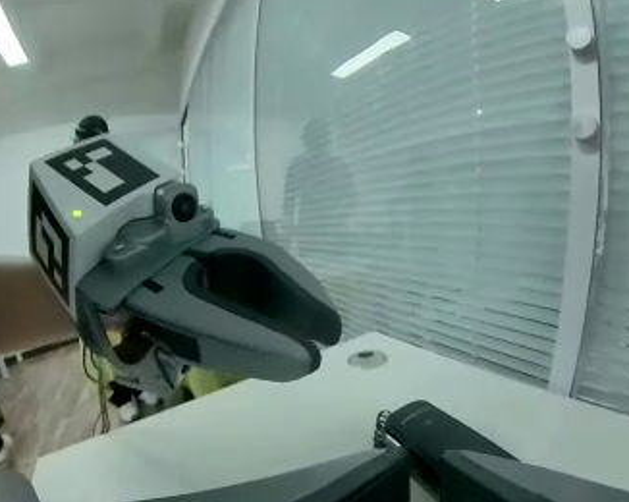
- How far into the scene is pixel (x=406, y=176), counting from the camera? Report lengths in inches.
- It's roughly 19.7 inches from the lens.
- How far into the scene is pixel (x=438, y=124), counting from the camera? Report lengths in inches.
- It's roughly 16.8 inches from the lens.
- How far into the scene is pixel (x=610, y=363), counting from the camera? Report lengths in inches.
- It's roughly 8.6 inches from the lens.
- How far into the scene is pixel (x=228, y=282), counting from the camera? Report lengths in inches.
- It's roughly 8.6 inches from the lens.
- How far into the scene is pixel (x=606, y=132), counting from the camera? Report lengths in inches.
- It's roughly 8.5 inches from the lens.
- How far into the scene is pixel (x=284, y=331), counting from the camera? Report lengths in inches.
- It's roughly 5.6 inches from the lens.
